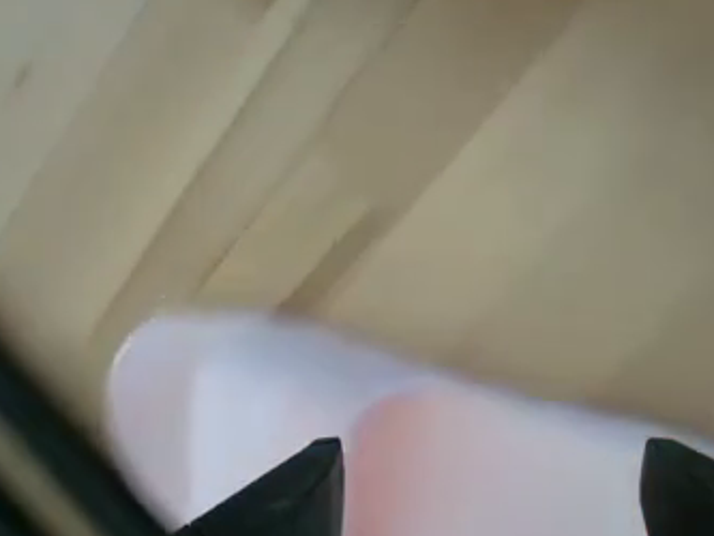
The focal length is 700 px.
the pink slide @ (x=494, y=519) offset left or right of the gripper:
right 1.9 cm
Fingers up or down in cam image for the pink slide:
down
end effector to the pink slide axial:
12.1 cm
